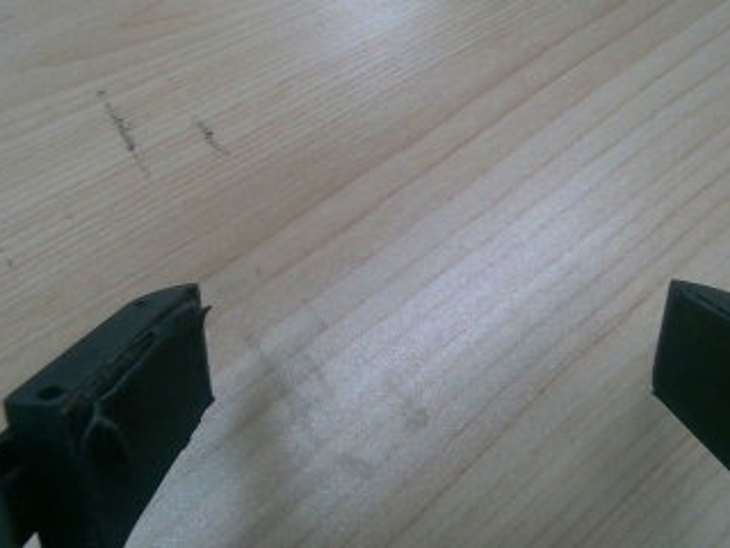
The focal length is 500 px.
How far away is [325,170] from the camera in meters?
0.143

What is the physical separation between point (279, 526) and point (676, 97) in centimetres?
16.2

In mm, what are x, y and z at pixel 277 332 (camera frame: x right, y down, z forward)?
(-21, 14, 123)

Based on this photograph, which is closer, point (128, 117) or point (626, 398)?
point (626, 398)

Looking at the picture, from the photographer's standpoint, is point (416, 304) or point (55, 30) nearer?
point (416, 304)

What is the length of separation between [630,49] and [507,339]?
10.9 centimetres

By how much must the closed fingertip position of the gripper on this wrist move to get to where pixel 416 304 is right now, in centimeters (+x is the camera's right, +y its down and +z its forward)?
(0.0, 0.0, 1.0)

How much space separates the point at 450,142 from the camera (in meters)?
0.144

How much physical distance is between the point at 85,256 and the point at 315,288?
0.210 ft

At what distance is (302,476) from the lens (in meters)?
0.108

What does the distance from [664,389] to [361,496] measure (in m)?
0.068

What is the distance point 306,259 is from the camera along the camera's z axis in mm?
131

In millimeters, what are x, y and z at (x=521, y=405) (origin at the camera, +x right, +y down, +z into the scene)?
(36, 30, 111)

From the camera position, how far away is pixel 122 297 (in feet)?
0.424

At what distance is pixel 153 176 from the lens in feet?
0.476

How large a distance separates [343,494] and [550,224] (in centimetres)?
8.5

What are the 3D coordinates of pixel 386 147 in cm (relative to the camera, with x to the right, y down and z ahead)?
(0.6, -3.7, 14.5)

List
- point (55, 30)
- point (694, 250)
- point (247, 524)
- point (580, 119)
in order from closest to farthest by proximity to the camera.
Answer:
point (247, 524) → point (694, 250) → point (580, 119) → point (55, 30)

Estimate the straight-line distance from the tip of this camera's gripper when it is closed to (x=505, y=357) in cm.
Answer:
2.4

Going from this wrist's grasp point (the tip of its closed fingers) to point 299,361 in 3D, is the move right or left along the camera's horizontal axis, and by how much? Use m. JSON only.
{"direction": "left", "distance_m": 0.028}

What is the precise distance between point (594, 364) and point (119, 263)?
12.3 cm

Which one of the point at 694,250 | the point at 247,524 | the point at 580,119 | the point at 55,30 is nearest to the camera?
the point at 247,524

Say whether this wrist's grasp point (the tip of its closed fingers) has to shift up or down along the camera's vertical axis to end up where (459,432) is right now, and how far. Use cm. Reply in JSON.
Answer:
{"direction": "down", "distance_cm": 2.8}

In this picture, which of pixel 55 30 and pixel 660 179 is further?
pixel 55 30

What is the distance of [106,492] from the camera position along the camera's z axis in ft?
0.205

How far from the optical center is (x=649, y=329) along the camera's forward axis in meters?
0.117

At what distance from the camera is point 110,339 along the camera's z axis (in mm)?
70
